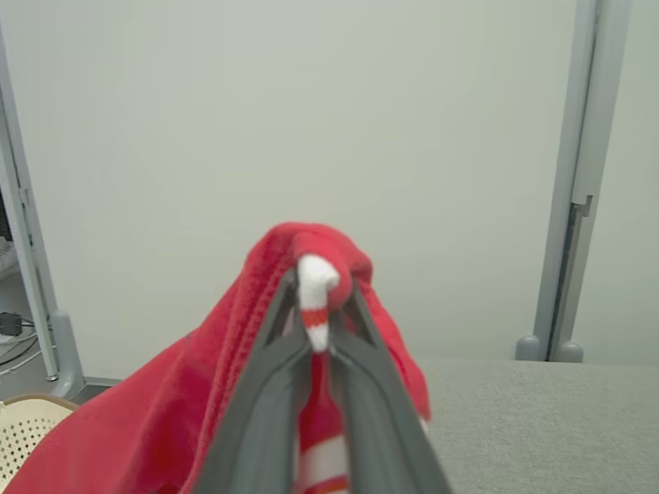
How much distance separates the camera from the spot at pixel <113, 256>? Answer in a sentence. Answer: The distance from the camera to the spot at pixel <113, 256> is 34.4 inches.
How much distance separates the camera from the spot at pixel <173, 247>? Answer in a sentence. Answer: The distance from the camera to the spot at pixel <173, 247> is 33.4 inches.
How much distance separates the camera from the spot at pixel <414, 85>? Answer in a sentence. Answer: The distance from the camera to the spot at pixel <414, 85> is 27.3 inches.
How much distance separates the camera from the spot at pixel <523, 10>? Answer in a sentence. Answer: The distance from the camera to the spot at pixel <523, 10> is 25.1 inches.
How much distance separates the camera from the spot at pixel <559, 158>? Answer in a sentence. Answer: The distance from the camera to the spot at pixel <559, 158> is 27.3 inches.
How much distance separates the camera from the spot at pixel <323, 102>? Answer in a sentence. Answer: The distance from the camera to the spot at pixel <323, 102> is 28.4 inches.
